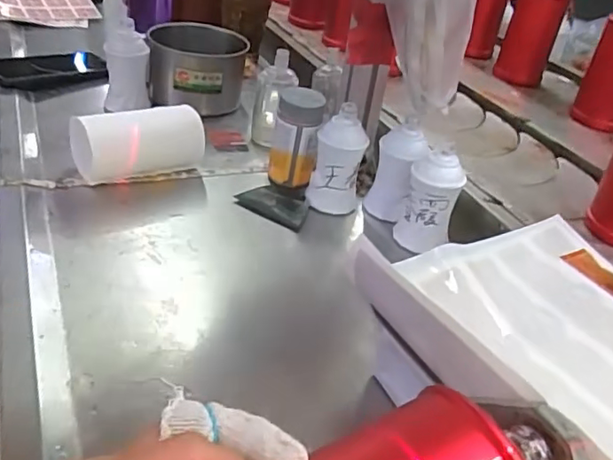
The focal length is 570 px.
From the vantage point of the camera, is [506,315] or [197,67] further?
[197,67]

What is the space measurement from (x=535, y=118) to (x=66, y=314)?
704 millimetres

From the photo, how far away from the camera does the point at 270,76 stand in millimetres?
709

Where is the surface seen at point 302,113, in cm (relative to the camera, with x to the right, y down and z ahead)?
(-0.5, -13.0, 62.1)

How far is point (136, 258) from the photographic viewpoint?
525mm

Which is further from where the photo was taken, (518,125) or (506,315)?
(518,125)

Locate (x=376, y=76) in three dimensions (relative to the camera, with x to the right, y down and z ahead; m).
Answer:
(0.080, -0.176, 0.638)

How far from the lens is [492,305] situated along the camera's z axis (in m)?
0.443

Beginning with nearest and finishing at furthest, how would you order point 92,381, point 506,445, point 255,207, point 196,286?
point 506,445, point 92,381, point 196,286, point 255,207

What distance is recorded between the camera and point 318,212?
0.638 m

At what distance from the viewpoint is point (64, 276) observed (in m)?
0.489

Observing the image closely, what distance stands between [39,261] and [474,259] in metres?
0.367

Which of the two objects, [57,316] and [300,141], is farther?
[300,141]

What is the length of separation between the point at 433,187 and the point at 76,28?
782mm

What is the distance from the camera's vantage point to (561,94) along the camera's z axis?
3.423 feet

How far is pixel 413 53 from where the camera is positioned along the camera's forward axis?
1.721 ft

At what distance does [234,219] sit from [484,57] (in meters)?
0.774

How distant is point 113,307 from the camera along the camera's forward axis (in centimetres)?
46.8

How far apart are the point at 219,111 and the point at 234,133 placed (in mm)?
83

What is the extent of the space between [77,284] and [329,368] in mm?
227

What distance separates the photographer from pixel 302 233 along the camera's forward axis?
605mm

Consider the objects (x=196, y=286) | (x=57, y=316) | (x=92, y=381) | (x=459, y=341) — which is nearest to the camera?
(x=459, y=341)

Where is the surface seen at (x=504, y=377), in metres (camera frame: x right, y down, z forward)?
(0.107, 0.079, 0.311)
